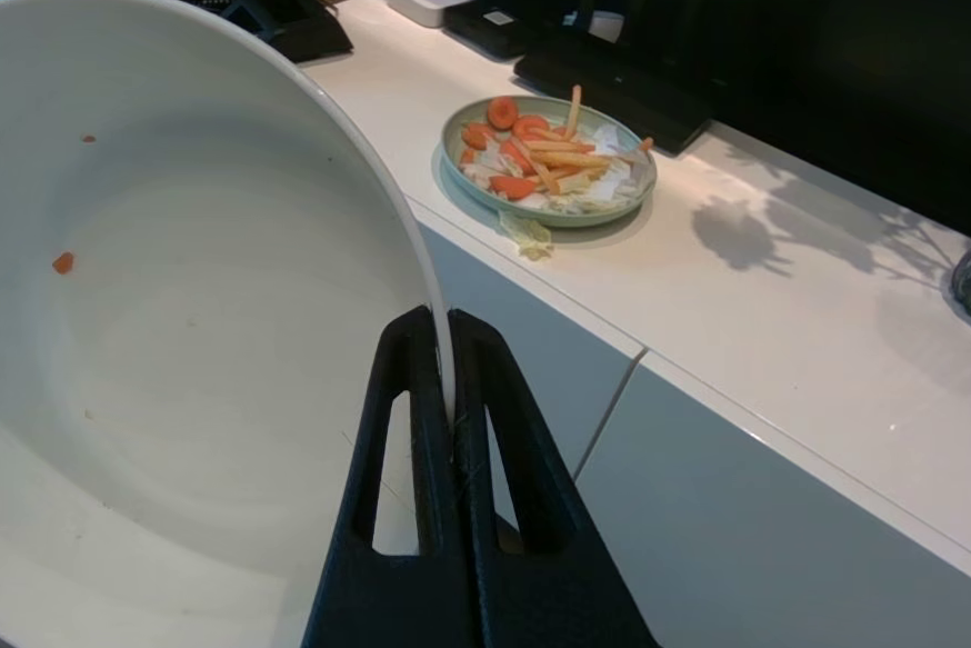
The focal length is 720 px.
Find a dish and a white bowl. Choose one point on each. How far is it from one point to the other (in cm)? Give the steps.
Dish: pixel (600, 133), depth: about 67.2 cm
White bowl: pixel (206, 347), depth: about 17.5 cm
Offset across the image: about 32.5 cm
Depth offset = 67.2 - 17.5 = 49.7 cm
Total distance = sqrt(offset across the image^2 + depth offset^2) = sqrt(32.5^2 + 49.7^2) = 59.4 cm
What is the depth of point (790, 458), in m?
0.475
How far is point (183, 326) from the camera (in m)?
0.174
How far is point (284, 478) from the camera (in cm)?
17.8
